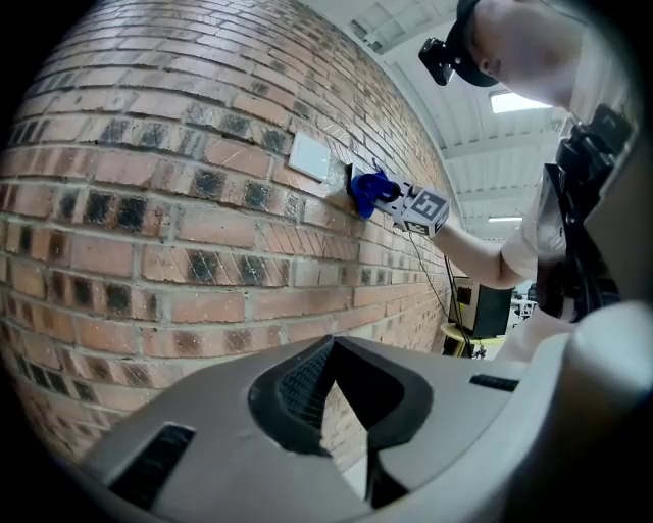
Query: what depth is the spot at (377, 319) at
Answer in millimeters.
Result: 480 millimeters
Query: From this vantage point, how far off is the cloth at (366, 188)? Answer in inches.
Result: 12.1 inches
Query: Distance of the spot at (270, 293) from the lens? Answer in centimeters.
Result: 25.6 centimeters
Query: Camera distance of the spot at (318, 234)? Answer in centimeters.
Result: 31.7 centimeters
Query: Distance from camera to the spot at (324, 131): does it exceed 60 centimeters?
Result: no
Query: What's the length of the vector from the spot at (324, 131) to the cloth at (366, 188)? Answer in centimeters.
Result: 18.7 centimeters
